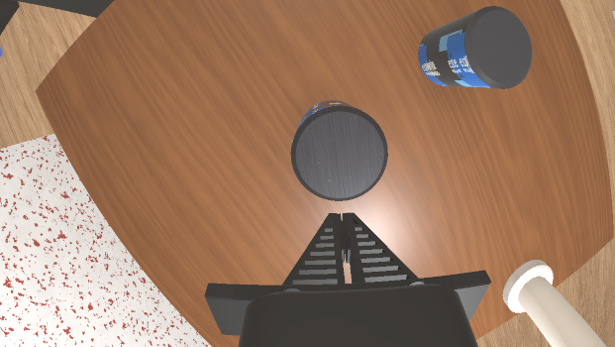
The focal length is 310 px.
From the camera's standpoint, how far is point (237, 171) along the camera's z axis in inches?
13.79

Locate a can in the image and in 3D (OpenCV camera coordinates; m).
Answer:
[339, 151], at (0.023, -0.016, 0.229)

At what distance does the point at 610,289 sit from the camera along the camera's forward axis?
4.440 ft

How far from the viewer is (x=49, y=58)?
1.067 metres

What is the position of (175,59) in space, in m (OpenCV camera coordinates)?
(-0.149, -0.128, 0.317)

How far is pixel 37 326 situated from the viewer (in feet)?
1.022

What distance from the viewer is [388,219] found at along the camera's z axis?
36.1cm

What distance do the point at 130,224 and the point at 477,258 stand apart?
0.476 meters

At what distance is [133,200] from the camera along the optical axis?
36.5cm

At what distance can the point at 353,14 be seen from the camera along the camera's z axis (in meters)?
0.300

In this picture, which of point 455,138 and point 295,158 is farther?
point 455,138

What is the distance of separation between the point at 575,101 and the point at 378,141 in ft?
1.100

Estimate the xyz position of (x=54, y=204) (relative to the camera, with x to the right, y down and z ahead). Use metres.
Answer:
(-0.487, 0.060, 0.465)

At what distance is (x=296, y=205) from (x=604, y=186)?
0.489 meters

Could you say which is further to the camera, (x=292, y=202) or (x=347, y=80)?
(x=292, y=202)

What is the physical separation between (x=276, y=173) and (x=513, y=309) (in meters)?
0.409

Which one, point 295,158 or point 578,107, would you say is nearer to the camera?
point 295,158

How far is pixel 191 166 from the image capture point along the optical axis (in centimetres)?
35.0
